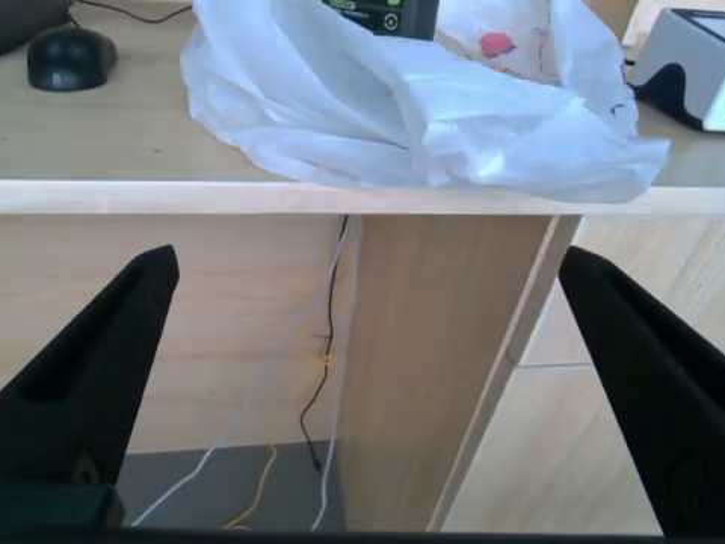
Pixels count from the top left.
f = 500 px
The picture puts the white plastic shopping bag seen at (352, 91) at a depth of 22.4 cm.
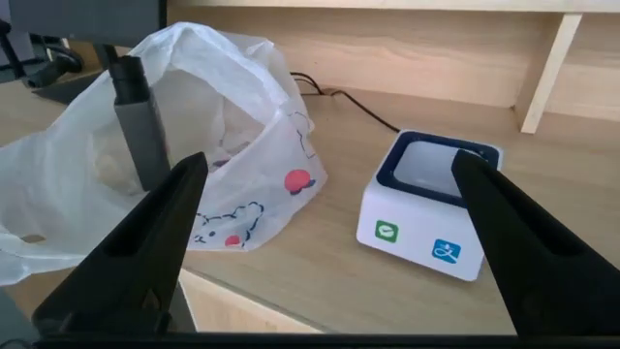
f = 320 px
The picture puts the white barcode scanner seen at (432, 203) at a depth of 24.0 cm.
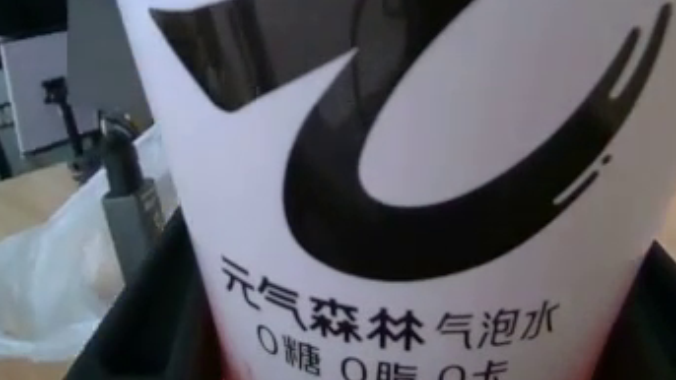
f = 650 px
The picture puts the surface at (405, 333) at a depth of 6.9 cm.
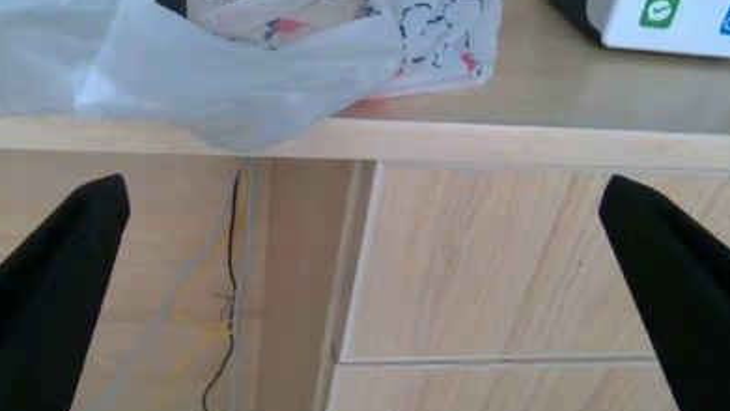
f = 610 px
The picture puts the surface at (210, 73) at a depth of 14.8 cm.
